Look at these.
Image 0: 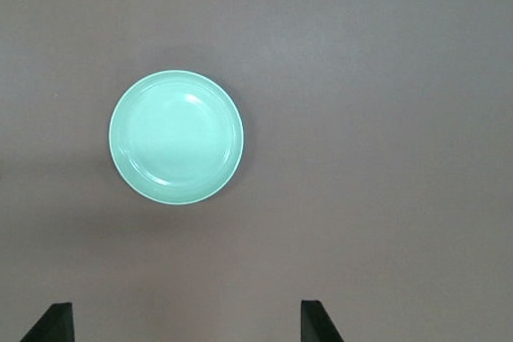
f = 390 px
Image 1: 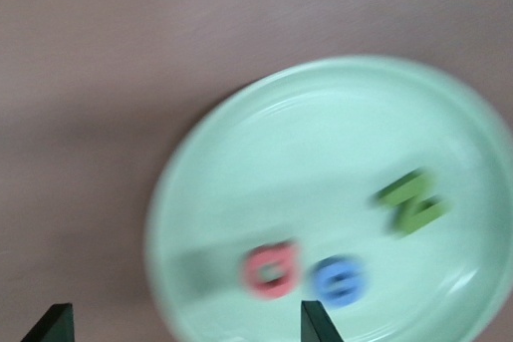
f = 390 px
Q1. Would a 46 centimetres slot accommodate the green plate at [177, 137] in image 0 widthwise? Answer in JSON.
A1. {"value": true}

